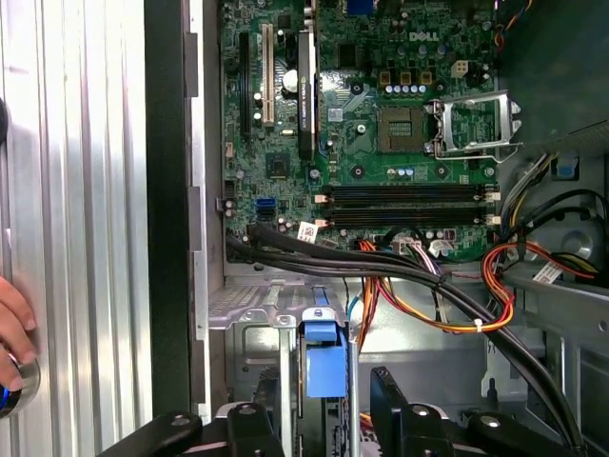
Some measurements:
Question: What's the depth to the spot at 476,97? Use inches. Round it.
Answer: Estimated at 13 inches.

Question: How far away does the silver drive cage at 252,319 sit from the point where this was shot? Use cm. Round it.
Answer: It's 20 centimeters away.

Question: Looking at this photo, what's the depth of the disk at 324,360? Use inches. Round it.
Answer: Around 8 inches.

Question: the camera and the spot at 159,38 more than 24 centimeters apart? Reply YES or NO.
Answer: NO.

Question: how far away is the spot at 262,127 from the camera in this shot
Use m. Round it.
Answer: That's 0.33 meters.

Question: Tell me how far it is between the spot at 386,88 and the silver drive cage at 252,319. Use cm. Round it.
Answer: It's about 24 centimeters.

